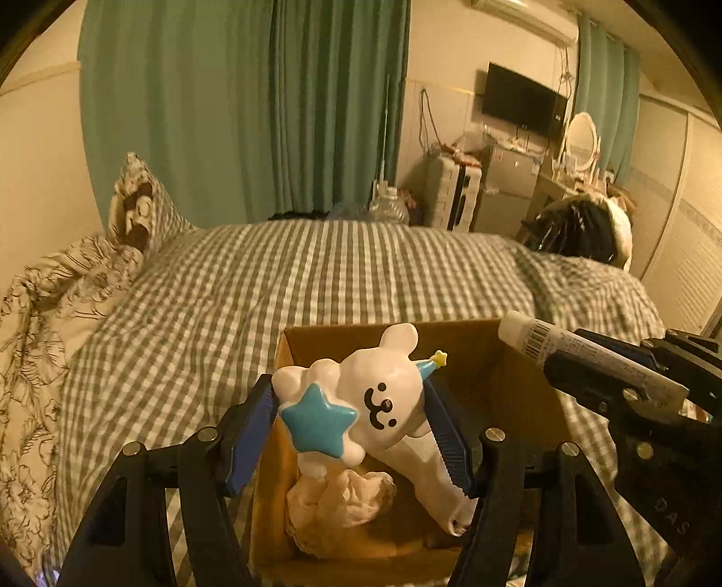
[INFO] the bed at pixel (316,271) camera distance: 0.413m
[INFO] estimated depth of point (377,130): 1.721m
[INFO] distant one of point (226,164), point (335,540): Point (226,164)
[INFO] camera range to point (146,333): 0.282m
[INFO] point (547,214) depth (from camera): 1.194m
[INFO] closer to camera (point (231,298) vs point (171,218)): Point (231,298)
